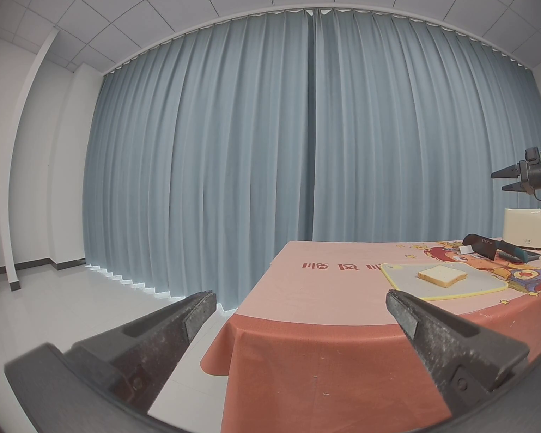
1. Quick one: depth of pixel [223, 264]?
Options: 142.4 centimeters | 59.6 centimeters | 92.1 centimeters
142.4 centimeters
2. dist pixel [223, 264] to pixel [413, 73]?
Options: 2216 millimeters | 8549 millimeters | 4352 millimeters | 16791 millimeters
2216 millimeters
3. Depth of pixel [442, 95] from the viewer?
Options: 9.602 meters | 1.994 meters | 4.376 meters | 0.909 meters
0.909 meters
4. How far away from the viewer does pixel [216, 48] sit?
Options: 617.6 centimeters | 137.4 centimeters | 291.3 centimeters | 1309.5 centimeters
137.4 centimeters
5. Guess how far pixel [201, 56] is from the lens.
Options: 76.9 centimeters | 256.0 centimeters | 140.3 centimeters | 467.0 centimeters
140.3 centimeters
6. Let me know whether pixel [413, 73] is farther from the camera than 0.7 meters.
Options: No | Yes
Yes
